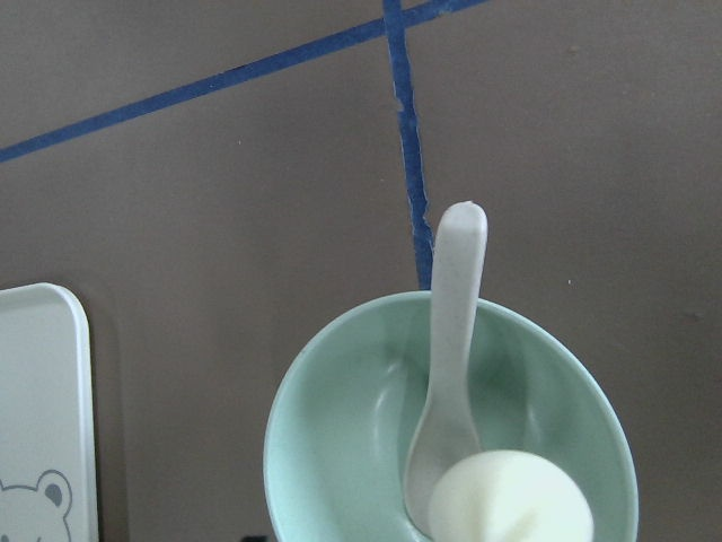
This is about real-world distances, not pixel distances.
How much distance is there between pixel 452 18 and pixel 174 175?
18.2 cm

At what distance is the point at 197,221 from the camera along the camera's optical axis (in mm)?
307

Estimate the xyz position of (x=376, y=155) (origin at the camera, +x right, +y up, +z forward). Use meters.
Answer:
(0.007, 0.059, 0.269)

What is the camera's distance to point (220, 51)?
1.020 feet

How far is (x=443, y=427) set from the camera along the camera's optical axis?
0.768 ft

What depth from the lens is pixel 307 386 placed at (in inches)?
8.65

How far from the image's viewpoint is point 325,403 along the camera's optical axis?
22.9 cm

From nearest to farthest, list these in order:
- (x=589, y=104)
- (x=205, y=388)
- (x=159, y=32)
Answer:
(x=589, y=104), (x=205, y=388), (x=159, y=32)

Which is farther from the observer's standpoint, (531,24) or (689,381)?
(531,24)

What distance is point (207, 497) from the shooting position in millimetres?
290

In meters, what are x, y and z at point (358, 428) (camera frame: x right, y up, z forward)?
(-0.002, -0.072, 0.237)

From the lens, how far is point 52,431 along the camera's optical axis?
0.330 meters

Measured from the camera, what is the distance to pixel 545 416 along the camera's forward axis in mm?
217

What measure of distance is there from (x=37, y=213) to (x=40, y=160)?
37 mm

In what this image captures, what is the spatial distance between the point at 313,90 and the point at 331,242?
85mm

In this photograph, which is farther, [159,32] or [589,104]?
[159,32]

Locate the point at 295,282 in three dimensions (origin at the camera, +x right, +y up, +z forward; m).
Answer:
(-0.036, -0.007, 0.281)

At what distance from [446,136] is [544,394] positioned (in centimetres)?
12.9

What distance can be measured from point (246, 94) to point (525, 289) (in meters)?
0.190

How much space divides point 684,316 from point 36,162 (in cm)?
39.9

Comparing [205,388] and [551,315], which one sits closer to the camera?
[551,315]

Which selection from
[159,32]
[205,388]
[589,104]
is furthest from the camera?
[159,32]

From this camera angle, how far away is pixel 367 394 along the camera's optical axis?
23.7cm
